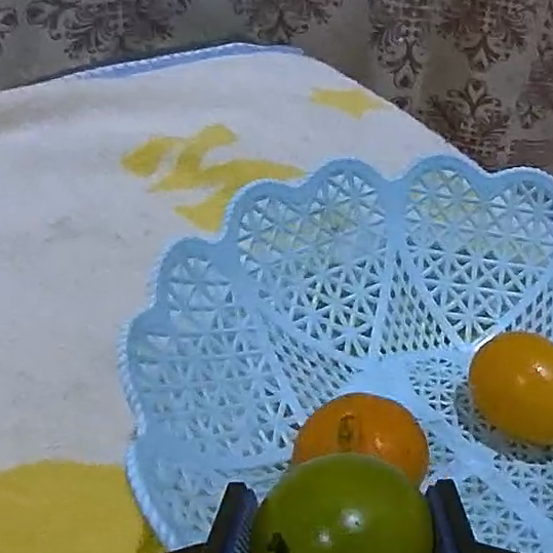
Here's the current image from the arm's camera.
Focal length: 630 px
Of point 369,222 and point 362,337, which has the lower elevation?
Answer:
point 362,337
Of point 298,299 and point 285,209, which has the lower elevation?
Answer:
point 298,299
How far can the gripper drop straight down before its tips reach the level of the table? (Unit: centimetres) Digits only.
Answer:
5.9
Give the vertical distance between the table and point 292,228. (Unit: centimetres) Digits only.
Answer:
3.4
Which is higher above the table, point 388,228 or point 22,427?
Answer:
point 388,228
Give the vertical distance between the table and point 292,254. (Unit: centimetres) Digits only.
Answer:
2.8
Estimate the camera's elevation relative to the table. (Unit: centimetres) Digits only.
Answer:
18.0
